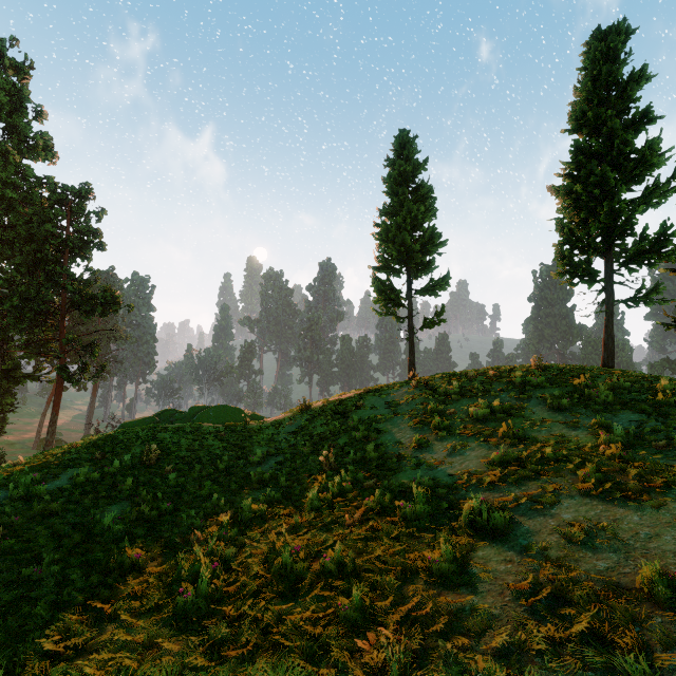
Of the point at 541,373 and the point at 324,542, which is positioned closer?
the point at 324,542

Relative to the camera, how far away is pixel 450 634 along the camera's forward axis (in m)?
3.00

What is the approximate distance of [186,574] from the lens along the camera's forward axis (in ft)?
15.2

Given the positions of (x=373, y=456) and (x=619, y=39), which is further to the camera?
(x=619, y=39)

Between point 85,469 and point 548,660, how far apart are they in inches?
456

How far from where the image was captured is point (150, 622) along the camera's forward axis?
3.81 m

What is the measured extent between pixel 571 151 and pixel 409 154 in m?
9.57

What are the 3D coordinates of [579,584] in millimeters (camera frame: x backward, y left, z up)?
(-3334, -2381, -2433)

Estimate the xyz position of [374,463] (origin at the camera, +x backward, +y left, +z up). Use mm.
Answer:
(-10086, -1087, -3735)

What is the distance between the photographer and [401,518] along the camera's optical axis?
18.9ft

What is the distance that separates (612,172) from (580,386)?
1063 centimetres

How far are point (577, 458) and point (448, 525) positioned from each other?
10.5 ft

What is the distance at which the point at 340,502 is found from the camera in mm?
7840

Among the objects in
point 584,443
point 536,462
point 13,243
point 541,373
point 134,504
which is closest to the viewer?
point 536,462

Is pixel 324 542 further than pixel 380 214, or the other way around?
pixel 380 214

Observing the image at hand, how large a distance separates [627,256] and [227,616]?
17.7 metres

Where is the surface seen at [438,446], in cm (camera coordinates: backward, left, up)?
(-1001, -299, -321)

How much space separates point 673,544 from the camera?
371 centimetres

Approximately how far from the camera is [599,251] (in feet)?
50.5

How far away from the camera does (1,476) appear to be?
364 inches

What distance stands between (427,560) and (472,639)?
4.38ft

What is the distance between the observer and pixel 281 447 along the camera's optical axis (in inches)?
568

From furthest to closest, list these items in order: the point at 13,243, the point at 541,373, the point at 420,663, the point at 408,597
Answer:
the point at 13,243
the point at 541,373
the point at 408,597
the point at 420,663
